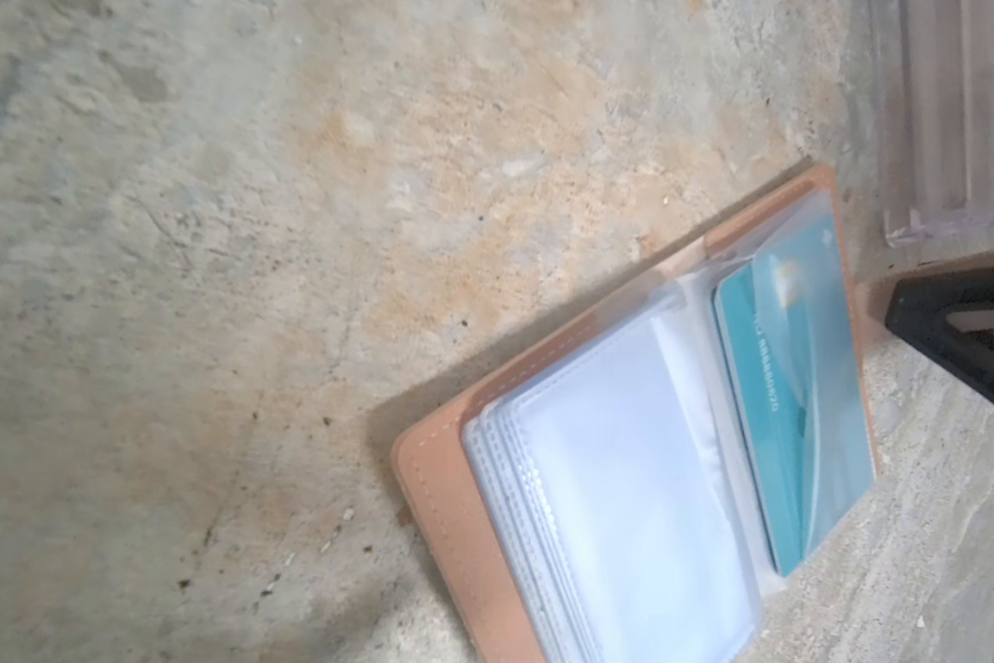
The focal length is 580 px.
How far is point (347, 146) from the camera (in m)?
0.102
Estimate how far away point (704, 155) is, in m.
0.148
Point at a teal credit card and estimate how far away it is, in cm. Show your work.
Position in the image: (782, 302)
Edge pixels: (770, 243), (823, 539)
Apparent size = √((823 − 770)² + (539 − 243)²) = 301 px
True size ≈ 9.4 cm
Depth = focal length × true size ÷ apparent size = 580 × 9.4 ÷ 301 = 18.1 cm
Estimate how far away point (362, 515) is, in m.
0.109
